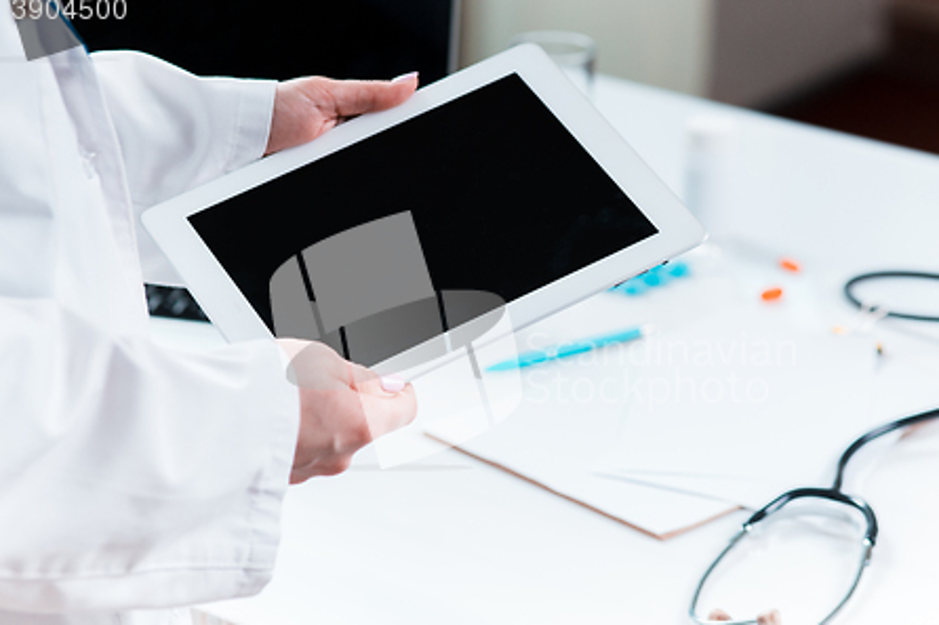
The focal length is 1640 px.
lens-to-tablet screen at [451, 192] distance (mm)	826
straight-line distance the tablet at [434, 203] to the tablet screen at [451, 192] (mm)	11
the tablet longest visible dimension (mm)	243
